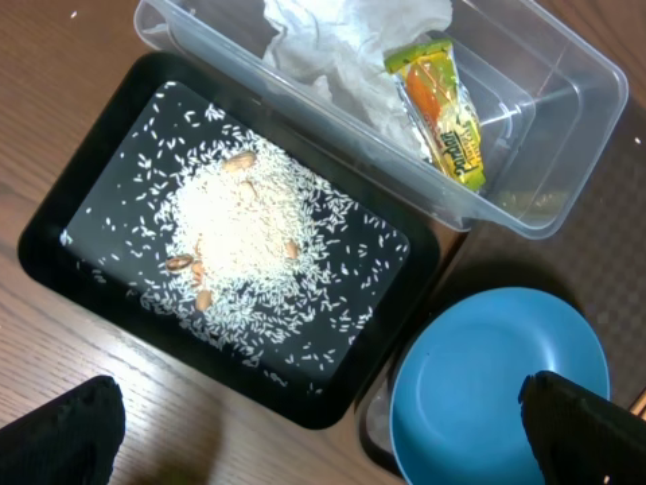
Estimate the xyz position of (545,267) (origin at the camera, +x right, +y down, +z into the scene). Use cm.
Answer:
(21.2, 2.4, 41.5)

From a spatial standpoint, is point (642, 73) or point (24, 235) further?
point (642, 73)

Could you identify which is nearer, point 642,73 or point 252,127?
point 252,127

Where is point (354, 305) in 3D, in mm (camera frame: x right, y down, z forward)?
(27, 54, 380)

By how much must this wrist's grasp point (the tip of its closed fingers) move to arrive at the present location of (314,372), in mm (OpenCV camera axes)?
(-6, 79, 283)

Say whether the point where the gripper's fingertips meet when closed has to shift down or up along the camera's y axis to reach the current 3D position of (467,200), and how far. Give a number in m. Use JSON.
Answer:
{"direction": "up", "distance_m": 0.064}

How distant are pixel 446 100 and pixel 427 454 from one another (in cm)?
31.0

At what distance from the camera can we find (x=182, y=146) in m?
0.344

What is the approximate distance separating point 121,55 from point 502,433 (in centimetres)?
46.7

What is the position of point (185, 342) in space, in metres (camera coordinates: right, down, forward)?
(-0.113, 0.082, 0.356)

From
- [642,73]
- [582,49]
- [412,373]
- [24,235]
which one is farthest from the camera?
[642,73]

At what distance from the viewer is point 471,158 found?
14.51 inches

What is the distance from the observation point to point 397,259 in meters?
0.385

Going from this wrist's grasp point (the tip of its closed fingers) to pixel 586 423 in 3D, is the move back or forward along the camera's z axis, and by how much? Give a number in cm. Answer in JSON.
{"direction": "back", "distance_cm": 2.0}

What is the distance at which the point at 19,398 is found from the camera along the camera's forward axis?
0.340m

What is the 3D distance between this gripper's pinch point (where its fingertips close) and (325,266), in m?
0.278

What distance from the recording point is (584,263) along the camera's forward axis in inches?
16.63

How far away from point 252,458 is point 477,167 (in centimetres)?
31.7

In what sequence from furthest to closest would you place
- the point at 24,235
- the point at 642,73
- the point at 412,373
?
the point at 642,73, the point at 412,373, the point at 24,235

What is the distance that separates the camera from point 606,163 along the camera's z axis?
1.377 ft

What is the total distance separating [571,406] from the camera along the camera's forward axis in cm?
7.9

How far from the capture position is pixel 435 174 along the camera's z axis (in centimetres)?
29.8

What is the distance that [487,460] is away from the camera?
16.10 inches

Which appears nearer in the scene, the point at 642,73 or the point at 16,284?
the point at 16,284

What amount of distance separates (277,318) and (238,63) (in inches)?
7.87

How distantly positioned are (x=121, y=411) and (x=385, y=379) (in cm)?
32.3

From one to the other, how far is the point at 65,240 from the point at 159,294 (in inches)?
3.23
